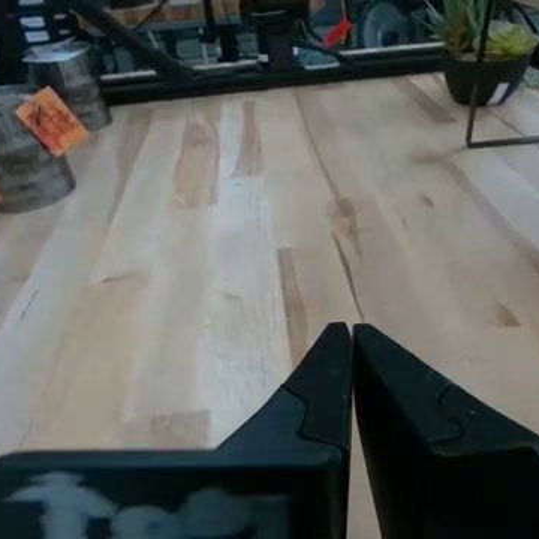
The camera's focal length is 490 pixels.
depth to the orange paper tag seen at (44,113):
40cm
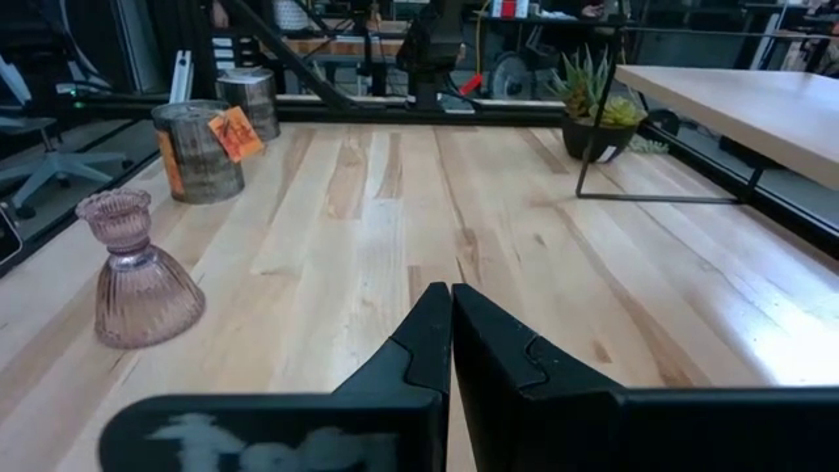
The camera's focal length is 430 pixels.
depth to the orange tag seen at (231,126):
43cm
